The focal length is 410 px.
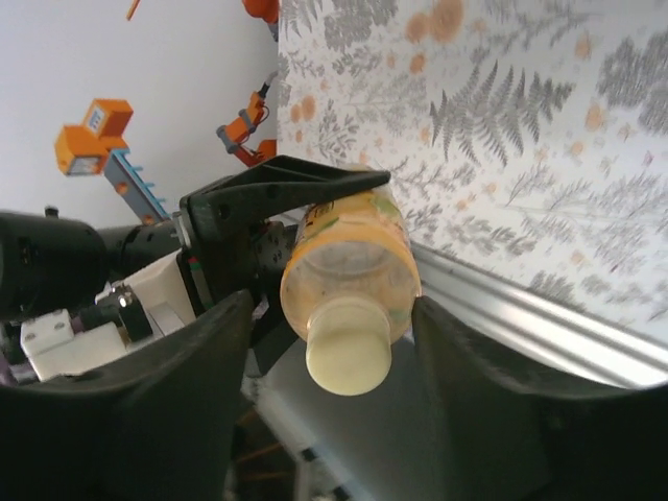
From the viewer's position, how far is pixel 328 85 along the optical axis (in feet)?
2.019

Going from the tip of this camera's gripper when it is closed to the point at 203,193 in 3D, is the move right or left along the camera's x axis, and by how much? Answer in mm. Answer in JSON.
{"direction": "left", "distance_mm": 60}

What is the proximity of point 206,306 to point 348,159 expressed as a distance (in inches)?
17.17

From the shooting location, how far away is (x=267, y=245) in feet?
0.864

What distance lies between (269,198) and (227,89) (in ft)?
2.016

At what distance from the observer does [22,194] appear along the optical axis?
61.2 cm

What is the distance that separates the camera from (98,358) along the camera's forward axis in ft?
0.501

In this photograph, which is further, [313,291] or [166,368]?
[313,291]

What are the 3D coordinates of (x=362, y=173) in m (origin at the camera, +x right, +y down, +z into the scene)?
(0.016, -0.046, 0.253)

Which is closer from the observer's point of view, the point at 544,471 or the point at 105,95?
the point at 544,471

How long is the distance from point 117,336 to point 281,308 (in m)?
0.104

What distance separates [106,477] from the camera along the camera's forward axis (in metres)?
0.061

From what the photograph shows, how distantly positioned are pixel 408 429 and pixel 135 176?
1.965ft

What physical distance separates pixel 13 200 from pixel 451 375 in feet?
2.390

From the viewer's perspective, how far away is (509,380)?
72 mm

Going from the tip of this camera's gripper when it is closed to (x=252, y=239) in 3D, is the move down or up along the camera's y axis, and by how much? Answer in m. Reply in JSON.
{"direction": "up", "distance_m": 0.025}

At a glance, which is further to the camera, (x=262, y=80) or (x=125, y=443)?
(x=262, y=80)

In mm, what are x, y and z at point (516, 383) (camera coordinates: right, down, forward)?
(31, 23, 70)

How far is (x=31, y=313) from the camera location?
20.3 cm

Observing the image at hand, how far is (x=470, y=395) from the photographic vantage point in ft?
0.280

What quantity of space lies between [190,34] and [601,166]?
0.646 m

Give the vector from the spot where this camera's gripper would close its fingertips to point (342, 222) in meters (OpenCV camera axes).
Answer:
(0.005, -0.031, 0.036)

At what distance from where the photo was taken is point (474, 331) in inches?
4.15

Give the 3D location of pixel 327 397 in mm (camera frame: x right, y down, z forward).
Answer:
(-17, 277, 766)

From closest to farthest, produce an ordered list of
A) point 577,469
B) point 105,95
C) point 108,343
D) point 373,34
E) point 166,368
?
1. point 577,469
2. point 166,368
3. point 108,343
4. point 373,34
5. point 105,95

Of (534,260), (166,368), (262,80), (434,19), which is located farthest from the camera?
(262,80)

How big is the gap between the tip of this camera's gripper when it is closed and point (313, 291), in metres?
0.023
